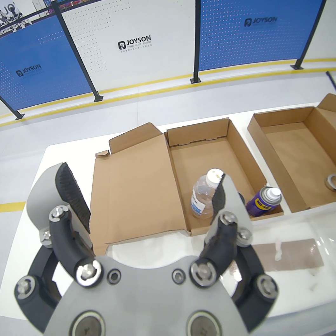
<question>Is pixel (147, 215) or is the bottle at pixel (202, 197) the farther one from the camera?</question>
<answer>pixel (147, 215)</answer>
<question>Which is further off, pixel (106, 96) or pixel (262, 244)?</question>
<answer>pixel (106, 96)</answer>
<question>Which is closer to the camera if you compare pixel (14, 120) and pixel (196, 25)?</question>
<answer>pixel (196, 25)</answer>
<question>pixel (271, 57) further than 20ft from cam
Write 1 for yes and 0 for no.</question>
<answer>0</answer>
